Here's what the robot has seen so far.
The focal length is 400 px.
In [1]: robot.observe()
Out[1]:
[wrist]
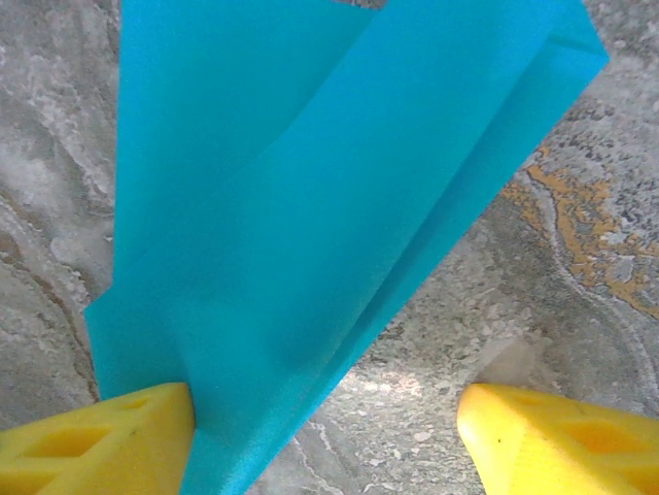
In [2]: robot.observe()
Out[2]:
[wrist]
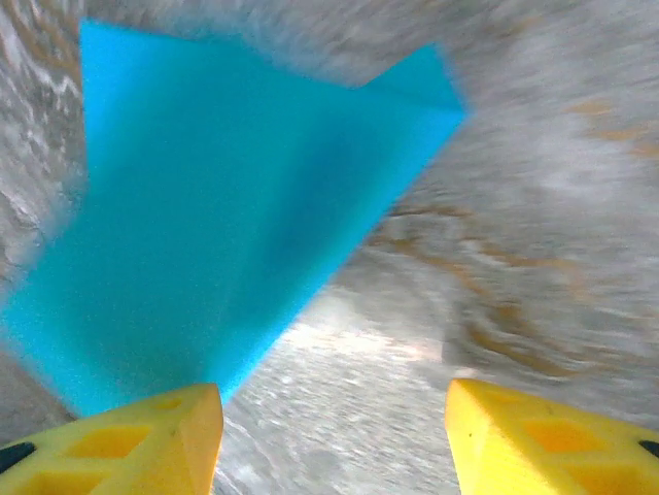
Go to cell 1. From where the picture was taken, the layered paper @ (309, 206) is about 78 millimeters away.
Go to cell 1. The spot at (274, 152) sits 76 millimeters from the camera.
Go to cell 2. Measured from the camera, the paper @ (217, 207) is 96 millimeters away.
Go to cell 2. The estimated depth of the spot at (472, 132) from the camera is 81 millimeters.
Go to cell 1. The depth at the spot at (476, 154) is 72 millimeters.
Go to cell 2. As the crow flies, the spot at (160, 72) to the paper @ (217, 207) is 32 millimeters.
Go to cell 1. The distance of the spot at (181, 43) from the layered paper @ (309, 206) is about 37 millimeters.
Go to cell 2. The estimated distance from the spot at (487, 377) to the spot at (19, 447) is 97 millimeters.
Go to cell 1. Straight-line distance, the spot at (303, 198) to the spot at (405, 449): 65 millimeters.
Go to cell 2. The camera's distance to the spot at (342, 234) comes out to 94 millimeters.
